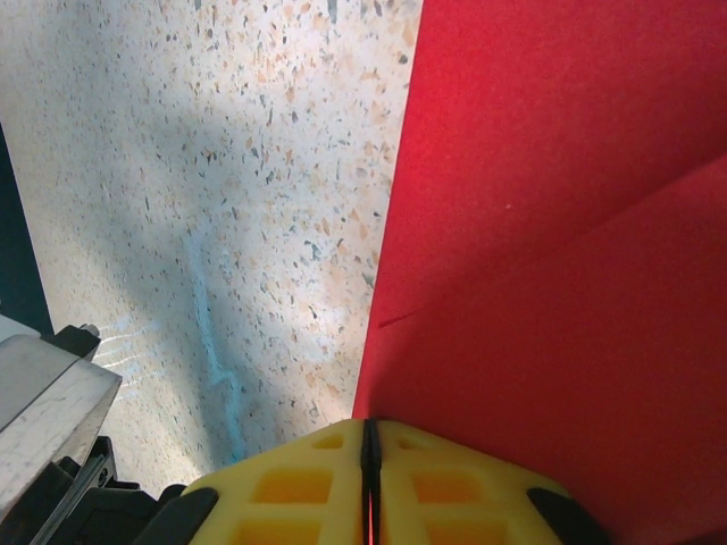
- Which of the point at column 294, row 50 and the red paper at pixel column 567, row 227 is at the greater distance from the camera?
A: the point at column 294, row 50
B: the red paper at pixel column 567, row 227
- A
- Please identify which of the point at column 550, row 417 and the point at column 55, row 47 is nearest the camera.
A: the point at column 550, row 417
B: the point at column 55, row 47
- A
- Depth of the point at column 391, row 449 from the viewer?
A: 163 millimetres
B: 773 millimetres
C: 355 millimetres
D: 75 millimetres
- D
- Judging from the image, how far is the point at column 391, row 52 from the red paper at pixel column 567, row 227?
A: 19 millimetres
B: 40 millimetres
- B
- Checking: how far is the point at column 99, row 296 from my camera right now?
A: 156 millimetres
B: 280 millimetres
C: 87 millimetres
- B
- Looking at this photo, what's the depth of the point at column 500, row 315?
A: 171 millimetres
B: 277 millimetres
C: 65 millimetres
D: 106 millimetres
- C
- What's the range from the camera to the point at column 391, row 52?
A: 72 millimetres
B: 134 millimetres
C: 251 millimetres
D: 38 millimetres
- A
